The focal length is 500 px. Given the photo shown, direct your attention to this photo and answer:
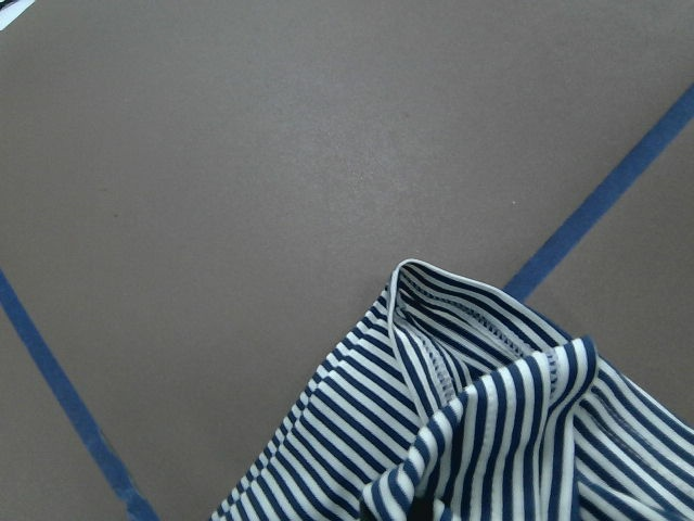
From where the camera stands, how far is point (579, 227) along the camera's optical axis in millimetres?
214

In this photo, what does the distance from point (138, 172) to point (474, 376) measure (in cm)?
21.6

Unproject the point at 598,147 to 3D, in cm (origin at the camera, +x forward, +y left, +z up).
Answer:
(22.6, -11.2, 5.0)

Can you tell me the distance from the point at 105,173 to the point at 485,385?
24.7cm

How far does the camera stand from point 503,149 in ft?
0.777

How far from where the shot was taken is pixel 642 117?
8.88 inches

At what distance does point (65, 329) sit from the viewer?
0.260 metres

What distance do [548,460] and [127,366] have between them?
19.0 centimetres

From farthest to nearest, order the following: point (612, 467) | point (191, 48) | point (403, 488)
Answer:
point (191, 48)
point (612, 467)
point (403, 488)

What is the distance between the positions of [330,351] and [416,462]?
0.078 meters

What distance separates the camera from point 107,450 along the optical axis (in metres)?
0.229

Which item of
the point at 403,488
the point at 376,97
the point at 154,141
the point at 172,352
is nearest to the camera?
the point at 403,488

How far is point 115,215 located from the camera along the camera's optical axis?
0.920 feet

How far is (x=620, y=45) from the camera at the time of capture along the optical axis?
242 millimetres

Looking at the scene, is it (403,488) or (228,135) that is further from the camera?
(228,135)

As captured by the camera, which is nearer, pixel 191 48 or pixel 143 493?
pixel 143 493

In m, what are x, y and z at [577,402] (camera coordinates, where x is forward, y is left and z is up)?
(0.173, -0.079, -0.049)

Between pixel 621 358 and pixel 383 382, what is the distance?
0.092m

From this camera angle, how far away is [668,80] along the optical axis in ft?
0.752

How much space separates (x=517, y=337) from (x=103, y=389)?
0.193m

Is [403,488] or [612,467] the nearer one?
[403,488]

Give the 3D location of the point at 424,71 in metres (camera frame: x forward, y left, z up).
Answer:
(0.265, -0.040, 0.099)

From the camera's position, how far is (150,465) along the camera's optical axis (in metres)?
0.222
